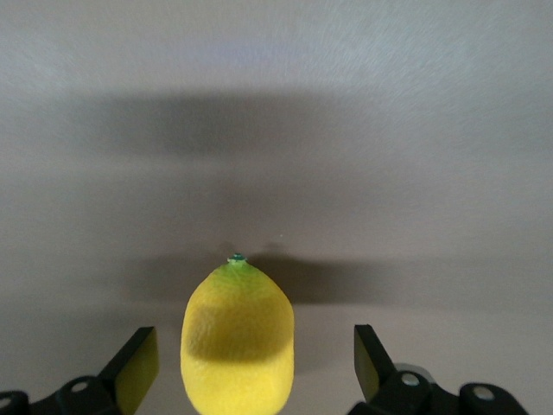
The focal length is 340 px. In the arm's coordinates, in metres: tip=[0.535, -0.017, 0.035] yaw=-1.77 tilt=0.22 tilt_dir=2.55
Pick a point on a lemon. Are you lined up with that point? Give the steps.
Lemon: at (238, 346)
Spot straight below the gripper: (256, 330)
Error right in the picture: about -0.006 m
Error up in the picture: about 0.004 m
Picture right, in the arm's axes = (cos(yaw), sin(yaw)) = (cos(-1.77), sin(-1.77)) = (-0.198, -0.980)
Picture up, in the arm's axes = (-sin(yaw), cos(yaw)) = (0.980, -0.198)
Move = error right * picture right + error up * picture up = -0.006 * (-0.198, -0.980) + 0.004 * (0.980, -0.198) = (0.005, 0.005) m
New position = tip + move = (0.535, -0.017) + (0.005, 0.005) = (0.540, -0.012) m
Distance to move = sqrt(0.005^2 + 0.005^2) = 0.007 m
Lined up (within 0.02 m)? 0.007 < 0.02, so yes
